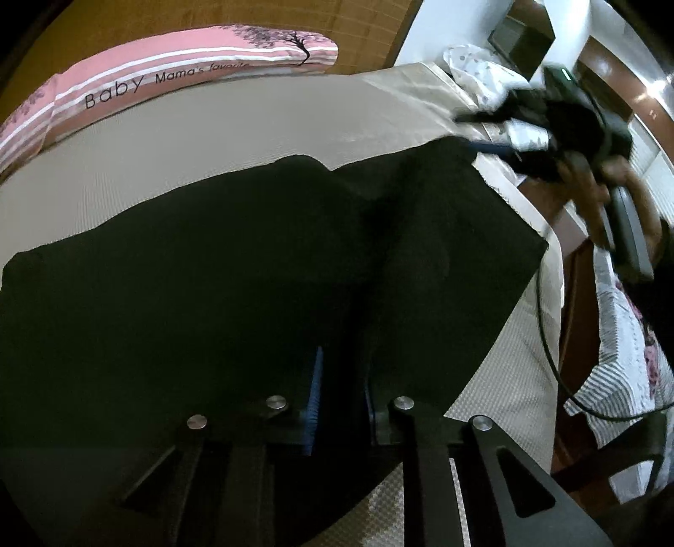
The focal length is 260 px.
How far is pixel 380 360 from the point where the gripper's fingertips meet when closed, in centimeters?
2.2

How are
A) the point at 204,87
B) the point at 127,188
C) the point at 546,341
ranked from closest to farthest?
1. the point at 127,188
2. the point at 546,341
3. the point at 204,87

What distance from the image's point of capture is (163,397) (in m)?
0.09

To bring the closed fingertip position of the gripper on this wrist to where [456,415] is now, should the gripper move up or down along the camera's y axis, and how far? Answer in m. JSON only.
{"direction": "down", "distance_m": 0.040}

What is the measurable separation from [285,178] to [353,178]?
54mm

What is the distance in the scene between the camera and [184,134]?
0.20 meters

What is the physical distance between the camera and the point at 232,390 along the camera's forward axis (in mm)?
104

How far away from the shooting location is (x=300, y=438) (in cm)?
6.2

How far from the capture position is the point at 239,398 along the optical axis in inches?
4.05

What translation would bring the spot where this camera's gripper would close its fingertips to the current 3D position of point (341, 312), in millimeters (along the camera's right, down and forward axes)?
(2, -21, 3)

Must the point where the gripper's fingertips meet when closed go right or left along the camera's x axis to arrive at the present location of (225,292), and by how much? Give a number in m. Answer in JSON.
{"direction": "left", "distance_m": 0.058}

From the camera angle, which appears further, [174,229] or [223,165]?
[223,165]

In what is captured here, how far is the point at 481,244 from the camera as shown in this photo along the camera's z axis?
206 millimetres

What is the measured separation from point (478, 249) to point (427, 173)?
0.256 feet

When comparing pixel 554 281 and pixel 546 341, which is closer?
pixel 546 341

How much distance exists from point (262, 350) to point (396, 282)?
0.265 feet

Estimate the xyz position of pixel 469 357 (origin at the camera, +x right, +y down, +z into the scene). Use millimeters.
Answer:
(83, 46, 145)

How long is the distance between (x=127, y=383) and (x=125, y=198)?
0.14 metres

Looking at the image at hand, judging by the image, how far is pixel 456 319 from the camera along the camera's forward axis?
156 mm

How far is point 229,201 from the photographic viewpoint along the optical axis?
0.508ft

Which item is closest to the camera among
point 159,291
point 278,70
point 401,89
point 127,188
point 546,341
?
point 159,291

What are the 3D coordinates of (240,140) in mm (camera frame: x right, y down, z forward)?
(-94, -140, 211)

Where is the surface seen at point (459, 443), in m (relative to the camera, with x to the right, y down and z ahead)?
(0.037, 0.048, 0.062)

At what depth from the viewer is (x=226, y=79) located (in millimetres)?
302

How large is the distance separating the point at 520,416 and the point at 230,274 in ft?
0.69
